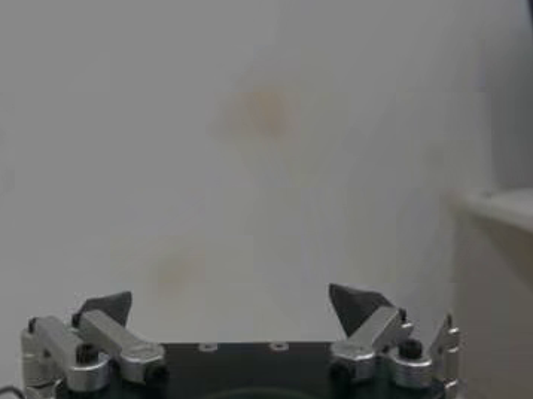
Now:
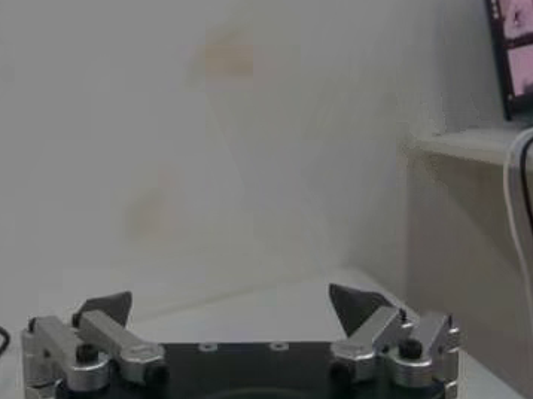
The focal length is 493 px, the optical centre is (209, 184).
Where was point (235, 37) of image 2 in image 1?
[267, 92]
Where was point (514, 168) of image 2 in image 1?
out of view
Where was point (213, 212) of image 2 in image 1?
[242, 273]
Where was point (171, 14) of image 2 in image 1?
[200, 69]
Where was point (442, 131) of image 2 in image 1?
[493, 191]
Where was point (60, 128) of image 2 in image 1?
[85, 186]
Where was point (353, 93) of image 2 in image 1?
[393, 148]
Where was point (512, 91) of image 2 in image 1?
out of view
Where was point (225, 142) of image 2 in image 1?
[255, 200]
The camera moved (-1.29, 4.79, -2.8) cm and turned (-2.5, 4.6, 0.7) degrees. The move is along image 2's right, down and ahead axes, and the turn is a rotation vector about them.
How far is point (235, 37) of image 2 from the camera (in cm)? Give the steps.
In image 1: (267, 92)
Lens distortion: small
Without the rotation = (267, 92) rotated by (2.5, -4.6, -0.7) degrees = (226, 70)
Parallax in y = 70 − 37 = 33 px
Pixels from centre = 70 − 184 = -114 px
Depth = (focal length × move down − pixels from centre × move ahead) / parallax = (493 × 4.79 − (-114) × (-2.8)) / 33 = (2361.47 − 319.2) / 33 = 2042.27 / 33 = 61.9 cm
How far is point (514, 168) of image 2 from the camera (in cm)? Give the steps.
In image 1: out of view, so can't triangulate
Estimated depth ≈ 47.6 cm
